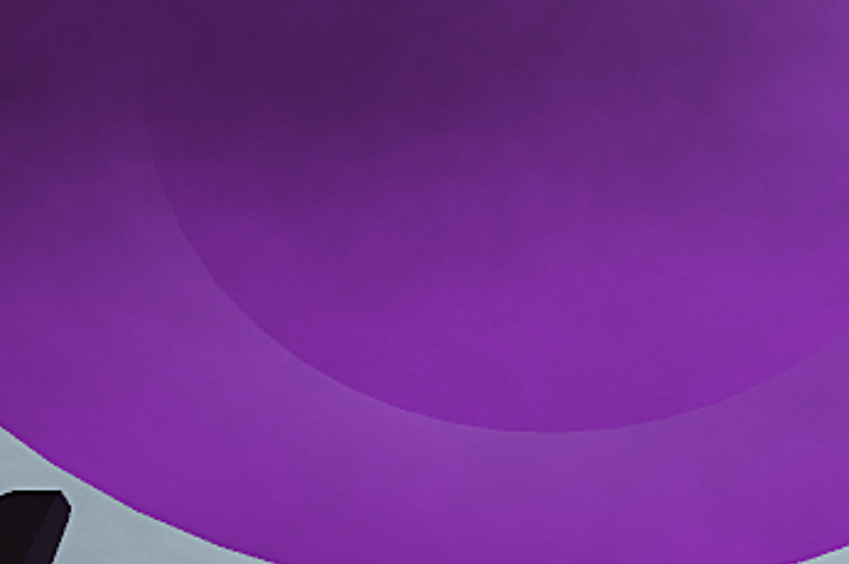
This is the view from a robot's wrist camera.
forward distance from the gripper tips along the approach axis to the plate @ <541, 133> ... 6.9 centimeters.
